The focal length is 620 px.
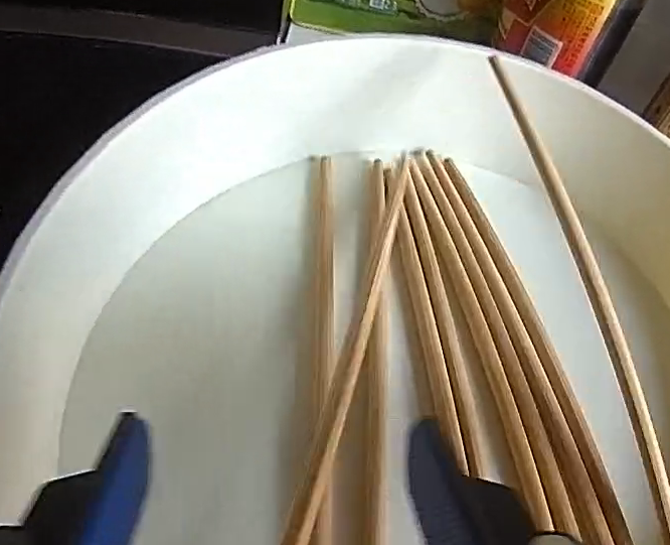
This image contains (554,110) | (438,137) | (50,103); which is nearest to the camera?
(554,110)

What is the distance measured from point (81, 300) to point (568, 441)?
179 mm

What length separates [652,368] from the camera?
241 mm

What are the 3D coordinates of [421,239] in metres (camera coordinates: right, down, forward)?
(0.035, -0.013, 0.247)

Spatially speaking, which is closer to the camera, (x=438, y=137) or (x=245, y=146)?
(x=245, y=146)

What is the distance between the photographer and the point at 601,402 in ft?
0.746

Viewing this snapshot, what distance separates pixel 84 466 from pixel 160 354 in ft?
0.156

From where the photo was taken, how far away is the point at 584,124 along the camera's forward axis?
0.804 feet

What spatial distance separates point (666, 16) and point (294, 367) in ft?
1.138

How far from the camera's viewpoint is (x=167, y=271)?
0.223 meters

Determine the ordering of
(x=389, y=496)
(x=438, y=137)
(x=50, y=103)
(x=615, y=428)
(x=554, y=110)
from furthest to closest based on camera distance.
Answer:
(x=50, y=103) → (x=438, y=137) → (x=554, y=110) → (x=615, y=428) → (x=389, y=496)

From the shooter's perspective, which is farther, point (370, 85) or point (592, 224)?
point (592, 224)

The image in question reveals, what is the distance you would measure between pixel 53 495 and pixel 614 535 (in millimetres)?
190

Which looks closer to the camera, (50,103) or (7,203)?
(7,203)

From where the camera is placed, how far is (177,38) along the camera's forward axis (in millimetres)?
327

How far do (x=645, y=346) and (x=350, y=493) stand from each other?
0.481 feet

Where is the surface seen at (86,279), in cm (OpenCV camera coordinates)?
(-8.2, 0.2, 19.2)

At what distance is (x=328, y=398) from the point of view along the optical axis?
0.205 metres

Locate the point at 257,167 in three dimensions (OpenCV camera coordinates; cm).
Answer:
(-3.2, -4.3, 24.9)

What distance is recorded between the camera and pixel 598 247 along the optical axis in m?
0.268

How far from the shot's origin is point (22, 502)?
145 mm

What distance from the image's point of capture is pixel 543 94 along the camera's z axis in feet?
0.797

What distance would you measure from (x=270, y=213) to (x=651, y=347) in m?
0.175
